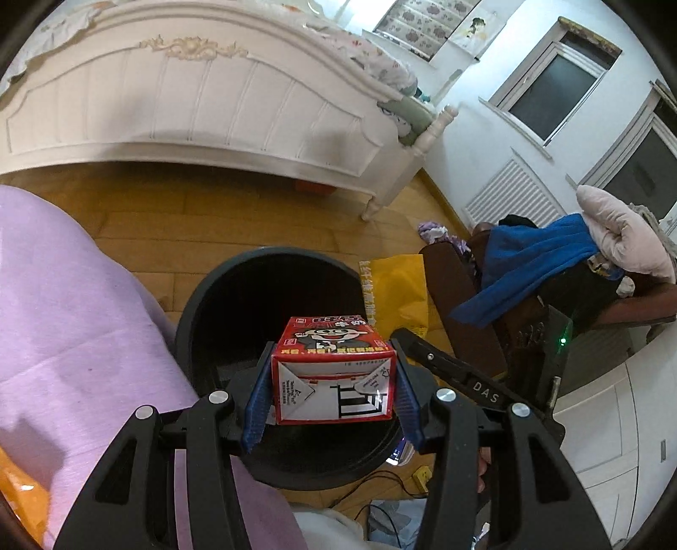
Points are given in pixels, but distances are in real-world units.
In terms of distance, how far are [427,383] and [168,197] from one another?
1020mm

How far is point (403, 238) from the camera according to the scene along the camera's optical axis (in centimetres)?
136.5

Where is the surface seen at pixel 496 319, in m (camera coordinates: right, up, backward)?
(0.631, -0.139, -0.854)

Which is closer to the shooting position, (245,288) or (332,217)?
(245,288)

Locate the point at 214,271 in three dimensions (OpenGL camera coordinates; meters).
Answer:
(-0.122, 0.012, -0.250)

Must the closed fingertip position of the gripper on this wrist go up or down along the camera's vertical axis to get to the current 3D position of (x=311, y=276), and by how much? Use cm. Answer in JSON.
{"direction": "up", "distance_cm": 4.4}

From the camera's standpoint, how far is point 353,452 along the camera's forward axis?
251 millimetres

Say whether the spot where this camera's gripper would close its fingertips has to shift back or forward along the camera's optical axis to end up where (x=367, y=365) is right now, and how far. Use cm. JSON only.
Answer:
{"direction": "back", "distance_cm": 3.5}

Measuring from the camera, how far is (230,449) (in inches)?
2.43

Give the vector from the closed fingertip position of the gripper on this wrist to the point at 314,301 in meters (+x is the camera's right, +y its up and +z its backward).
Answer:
(-0.026, 0.008, -0.253)

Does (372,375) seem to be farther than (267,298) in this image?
No

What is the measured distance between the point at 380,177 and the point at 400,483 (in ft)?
3.849

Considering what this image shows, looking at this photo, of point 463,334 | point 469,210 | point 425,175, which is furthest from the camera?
point 425,175

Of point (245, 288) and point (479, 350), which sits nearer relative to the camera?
point (245, 288)

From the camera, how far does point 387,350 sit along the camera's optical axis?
98mm

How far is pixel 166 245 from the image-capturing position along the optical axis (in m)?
0.704

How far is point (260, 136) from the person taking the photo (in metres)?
0.753

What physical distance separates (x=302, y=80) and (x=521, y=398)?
86.5 cm

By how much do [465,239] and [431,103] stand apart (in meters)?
1.324

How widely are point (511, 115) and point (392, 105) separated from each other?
1510mm

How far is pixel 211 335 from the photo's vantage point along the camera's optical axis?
27.3 centimetres

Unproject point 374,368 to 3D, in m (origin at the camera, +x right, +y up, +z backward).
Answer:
(0.016, -0.033, -0.096)

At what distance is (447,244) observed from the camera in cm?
108.1

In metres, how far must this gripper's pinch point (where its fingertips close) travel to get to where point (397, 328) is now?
0.100

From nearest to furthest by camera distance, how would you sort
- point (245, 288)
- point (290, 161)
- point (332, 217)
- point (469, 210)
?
point (245, 288)
point (290, 161)
point (332, 217)
point (469, 210)

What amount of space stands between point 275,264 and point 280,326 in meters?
0.160

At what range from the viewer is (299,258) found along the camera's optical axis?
322mm
